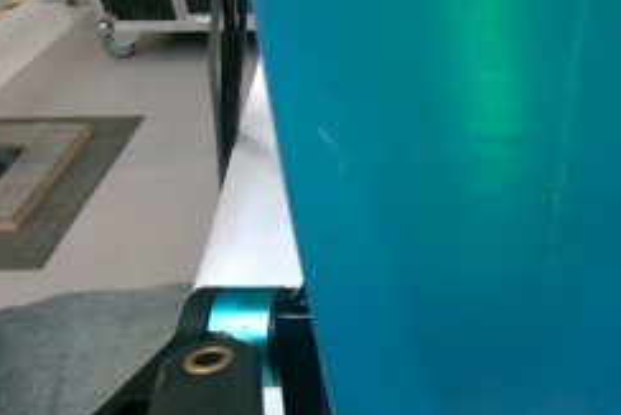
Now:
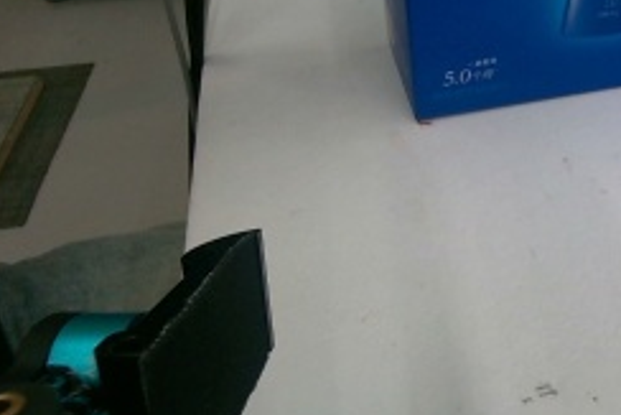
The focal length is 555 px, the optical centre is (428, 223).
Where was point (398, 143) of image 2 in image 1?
hidden
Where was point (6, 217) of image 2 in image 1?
[26, 258]
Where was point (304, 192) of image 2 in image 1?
hidden
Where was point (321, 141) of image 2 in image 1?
hidden
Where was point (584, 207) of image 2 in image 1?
out of view
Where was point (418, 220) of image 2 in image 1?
hidden
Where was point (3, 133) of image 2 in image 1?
[42, 175]
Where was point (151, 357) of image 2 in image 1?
on the gripper
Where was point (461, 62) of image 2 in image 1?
hidden
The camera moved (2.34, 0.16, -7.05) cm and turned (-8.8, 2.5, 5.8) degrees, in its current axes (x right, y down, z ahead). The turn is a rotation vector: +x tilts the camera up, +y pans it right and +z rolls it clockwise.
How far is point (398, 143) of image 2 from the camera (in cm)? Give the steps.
Same point in image 1: hidden, so can't triangulate
Depth by eye ≈ 34.8 cm
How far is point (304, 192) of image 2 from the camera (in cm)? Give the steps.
Same point in image 1: hidden, so can't triangulate
Depth by eye ≈ 32.6 cm
